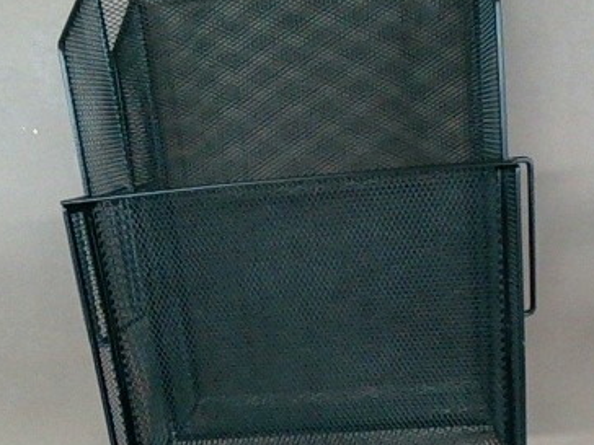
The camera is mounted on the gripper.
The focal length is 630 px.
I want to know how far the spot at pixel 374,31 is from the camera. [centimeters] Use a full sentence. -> From where the picture was taken, the spot at pixel 374,31 is about 46.6 centimeters away.
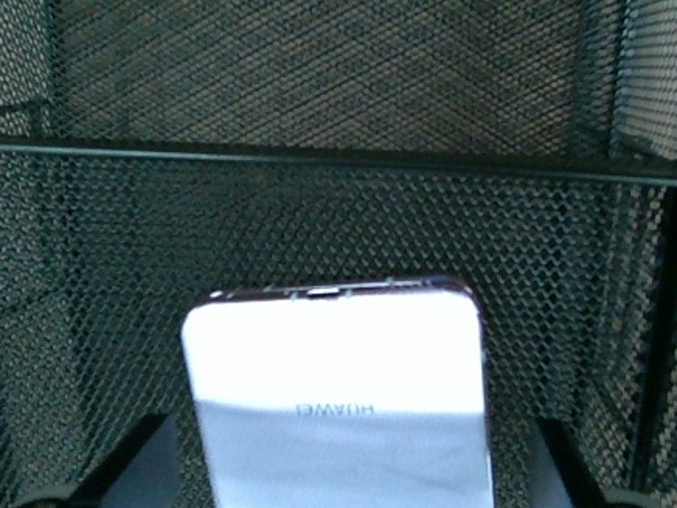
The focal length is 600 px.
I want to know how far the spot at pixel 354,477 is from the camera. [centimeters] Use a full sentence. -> From where the picture was taken, the spot at pixel 354,477 is about 15.8 centimeters away.
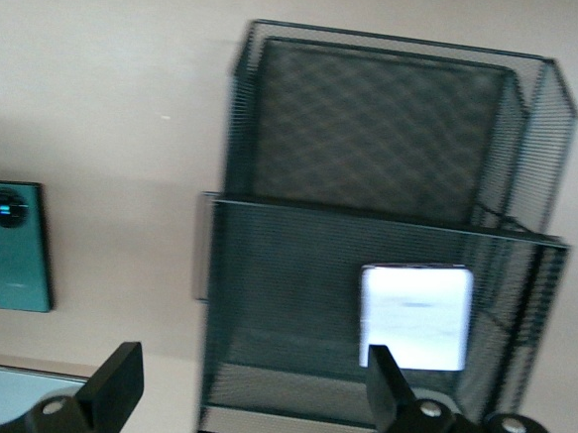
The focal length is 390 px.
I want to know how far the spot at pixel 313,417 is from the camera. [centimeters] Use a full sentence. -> From where the picture was taken, the spot at pixel 313,417 is about 33.1 centimeters away.
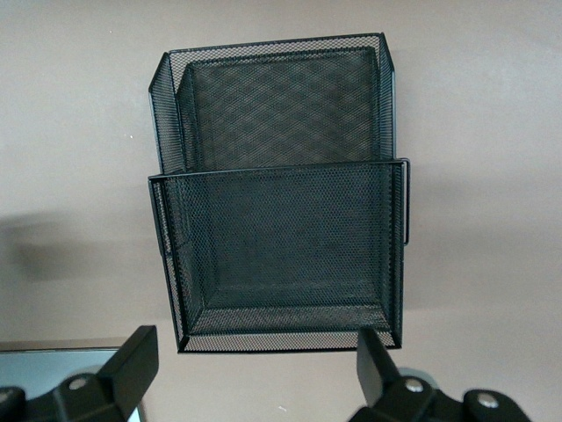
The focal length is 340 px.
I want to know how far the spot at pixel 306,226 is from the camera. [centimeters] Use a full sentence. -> From where the picture was taken, the spot at pixel 306,226 is about 48.6 centimeters away.
